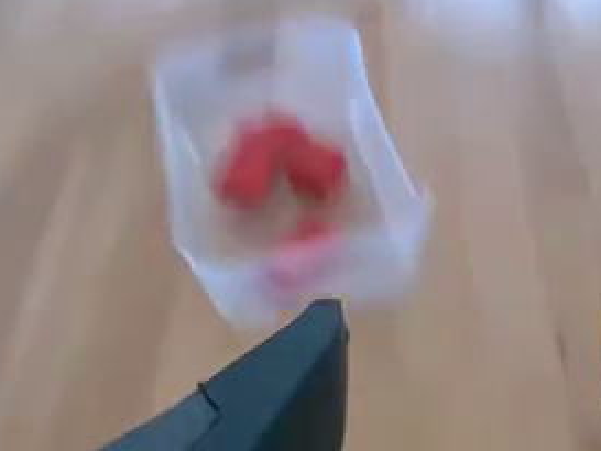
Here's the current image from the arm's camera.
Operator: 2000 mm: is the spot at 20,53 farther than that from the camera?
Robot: No.
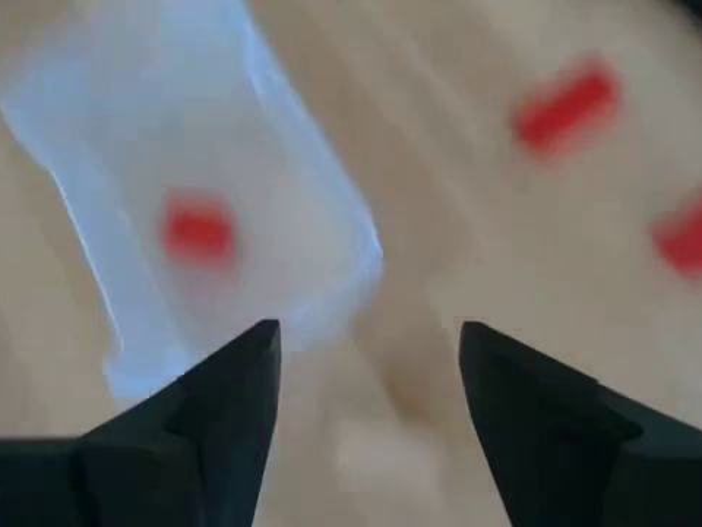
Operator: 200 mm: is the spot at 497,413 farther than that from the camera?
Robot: No.
